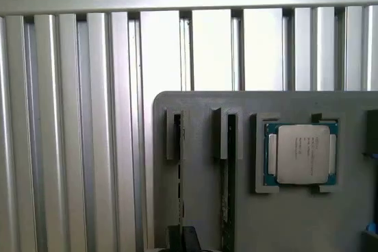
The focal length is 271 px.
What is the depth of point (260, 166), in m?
0.193
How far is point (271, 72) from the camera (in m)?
0.208
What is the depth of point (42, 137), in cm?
21.0
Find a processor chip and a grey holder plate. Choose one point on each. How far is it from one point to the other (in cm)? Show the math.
Processor chip: at (299, 152), depth ≈ 18.9 cm
Grey holder plate: at (203, 208), depth ≈ 20.5 cm
Difference across the image ≈ 7.8 cm
Depth difference = 20.5 - 18.9 = 1.6 cm
Total distance = √(difference across the image² + depth difference²) = √(7.8² + 1.6²) = 8.0 cm
